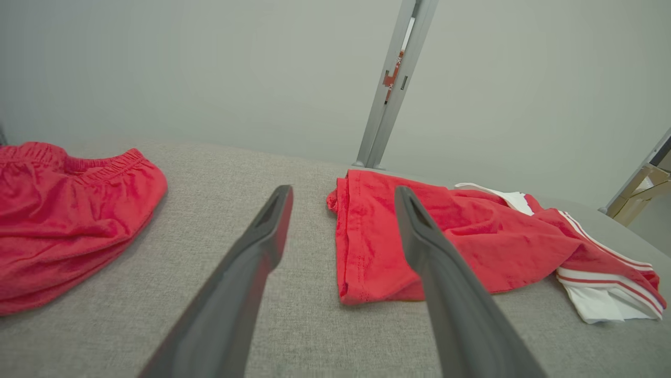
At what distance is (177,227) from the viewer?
0.234 meters

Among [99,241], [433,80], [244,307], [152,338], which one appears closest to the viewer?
[244,307]

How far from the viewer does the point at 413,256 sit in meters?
0.082

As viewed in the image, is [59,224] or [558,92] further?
[558,92]

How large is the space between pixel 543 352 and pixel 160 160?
450mm

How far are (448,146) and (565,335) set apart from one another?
0.594 m

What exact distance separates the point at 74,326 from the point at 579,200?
1.316m

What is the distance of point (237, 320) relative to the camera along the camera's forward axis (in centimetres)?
6.2

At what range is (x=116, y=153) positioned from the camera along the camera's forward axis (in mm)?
325

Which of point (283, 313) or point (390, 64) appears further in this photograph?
point (390, 64)

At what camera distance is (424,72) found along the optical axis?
638mm

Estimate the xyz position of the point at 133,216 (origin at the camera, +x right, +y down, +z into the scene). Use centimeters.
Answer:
(-16.8, 2.9, 21.0)

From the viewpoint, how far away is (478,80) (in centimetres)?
65.9

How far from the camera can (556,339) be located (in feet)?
0.716

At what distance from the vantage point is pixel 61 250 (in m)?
0.161

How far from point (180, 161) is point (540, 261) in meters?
0.428

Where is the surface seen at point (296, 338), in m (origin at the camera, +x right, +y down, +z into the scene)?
(-0.026, 0.110, 0.176)

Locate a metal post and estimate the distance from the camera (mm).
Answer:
(390, 78), 640 mm
